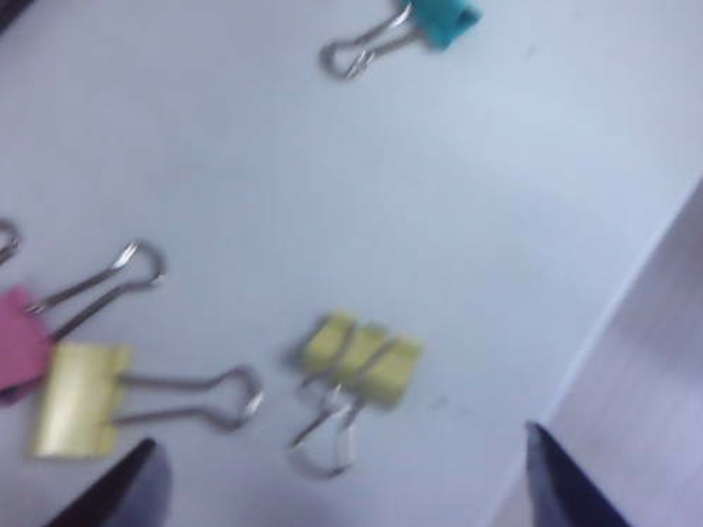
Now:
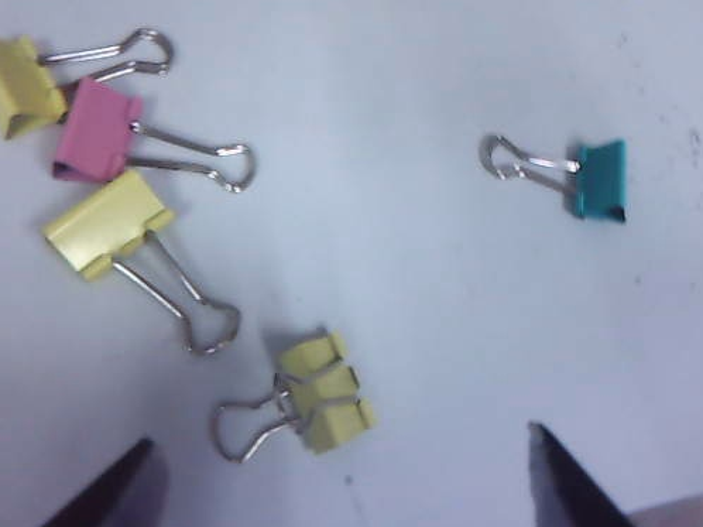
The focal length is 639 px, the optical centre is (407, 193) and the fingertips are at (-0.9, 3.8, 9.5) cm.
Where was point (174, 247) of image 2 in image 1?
[150, 369]
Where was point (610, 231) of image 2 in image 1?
[477, 36]
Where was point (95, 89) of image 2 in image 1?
out of view
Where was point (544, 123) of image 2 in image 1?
out of view
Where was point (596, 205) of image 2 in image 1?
[448, 25]
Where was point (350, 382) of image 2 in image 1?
[375, 336]
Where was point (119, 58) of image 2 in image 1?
out of view
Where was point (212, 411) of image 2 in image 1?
[291, 453]
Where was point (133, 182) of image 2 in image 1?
[72, 351]
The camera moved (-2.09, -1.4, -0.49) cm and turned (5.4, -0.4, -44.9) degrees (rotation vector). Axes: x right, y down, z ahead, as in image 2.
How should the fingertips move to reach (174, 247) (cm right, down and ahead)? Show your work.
Match in image 1: (150, 369)
Lens distortion: small
With the camera's turn undone = (150, 369) rotated by (-5.4, 0.4, 44.9) degrees = (79, 192)
Disparity in x = 79 - 174 = -95 px
Pixels from centre = 79 - 407 = -328 px
Depth = (focal length * move right - pixels from centre * move ahead) / disparity = (639 * (-2.09) - (-328) * (-0.49)) / (-95) = (-1335.51 - 160.72) / (-95) = -1496.23 / (-95) = 15.7 cm
Right of the camera = (x - centre x) * depth / focal length = (174 - 407) * 15.7 / 639 = -5.7 cm
Down from the camera = (y - centre y) * depth / focal length = (247 - 193) * 15.7 / 639 = 1.3 cm
From the fingertips = (right, down, depth) - fingertips = (-5.7, 1.3, 15.7) - (-0.9, 3.8, 9.5) = (-4.8, -2.5, 6.2) cm
Between the fingers? no
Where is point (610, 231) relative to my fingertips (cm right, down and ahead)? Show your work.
Match in image 1: (477, 36)
Lens distortion: small
With the camera's turn undone = (477, 36) rotated by (-5.4, 0.4, 44.9) degrees = (547, 188)
Disparity in x = 547 - 610 = -63 px
Pixels from centre = 547 - 407 = 140 px
Depth = (focal length * move right - pixels from centre * move ahead) / disparity = (639 * (-2.09) - 140 * (-0.49)) / (-63) = (-1335.51 - (-68.6)) / (-63) = -1266.91 / (-63) = 20.1 cm
Right of the camera = (x - centre x) * depth / focal length = (610 - 407) * 20.1 / 639 = 6.4 cm
Down from the camera = (y - centre y) * depth / focal length = (231 - 193) * 20.1 / 639 = 1.2 cm
From the fingertips = (right, down, depth) - fingertips = (6.4, 1.2, 20.1) - (-0.9, 3.8, 9.5) = (7.3, -2.6, 10.6) cm
Between the fingers? no
